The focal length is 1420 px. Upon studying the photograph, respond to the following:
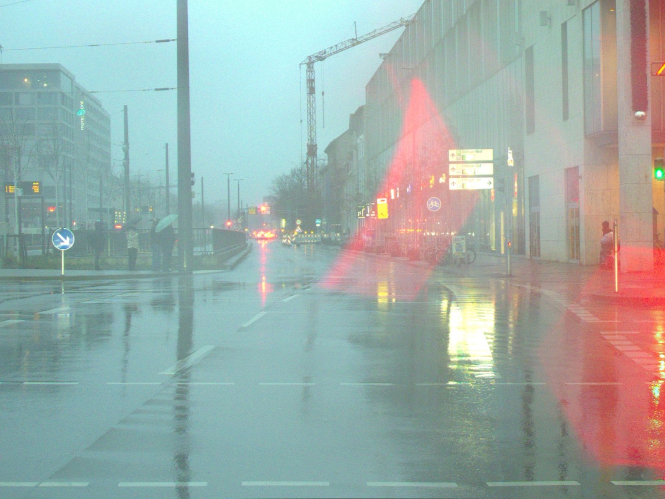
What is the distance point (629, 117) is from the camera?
45.6 meters

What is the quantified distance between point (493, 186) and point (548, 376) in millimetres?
7776

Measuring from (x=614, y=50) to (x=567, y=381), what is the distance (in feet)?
47.1

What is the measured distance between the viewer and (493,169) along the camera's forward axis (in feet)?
186

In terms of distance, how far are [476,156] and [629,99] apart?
455 inches

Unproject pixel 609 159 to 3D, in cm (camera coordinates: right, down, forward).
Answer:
(991, -320, 5075)

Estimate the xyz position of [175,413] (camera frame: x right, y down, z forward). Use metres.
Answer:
(-1.25, 1.29, 11.31)

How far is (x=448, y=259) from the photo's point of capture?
6163 centimetres

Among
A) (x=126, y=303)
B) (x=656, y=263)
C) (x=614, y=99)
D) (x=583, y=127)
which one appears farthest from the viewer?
(x=583, y=127)

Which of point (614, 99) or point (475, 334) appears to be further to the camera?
point (475, 334)

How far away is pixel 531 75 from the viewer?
56073 mm

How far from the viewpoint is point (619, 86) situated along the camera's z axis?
4819 cm

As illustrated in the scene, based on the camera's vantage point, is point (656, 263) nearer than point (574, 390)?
Yes

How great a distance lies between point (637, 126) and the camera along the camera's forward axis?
4490 cm

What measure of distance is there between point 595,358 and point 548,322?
5581 millimetres

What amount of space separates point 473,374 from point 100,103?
22.9 metres

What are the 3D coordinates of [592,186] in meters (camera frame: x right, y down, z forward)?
(9.39, -2.25, 51.24)

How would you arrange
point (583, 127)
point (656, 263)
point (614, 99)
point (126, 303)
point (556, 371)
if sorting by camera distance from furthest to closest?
point (556, 371)
point (583, 127)
point (614, 99)
point (656, 263)
point (126, 303)

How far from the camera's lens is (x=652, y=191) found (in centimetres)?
4489

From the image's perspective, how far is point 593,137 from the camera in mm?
50993

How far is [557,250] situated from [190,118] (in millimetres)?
18996

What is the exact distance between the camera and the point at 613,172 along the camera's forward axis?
50.7 metres
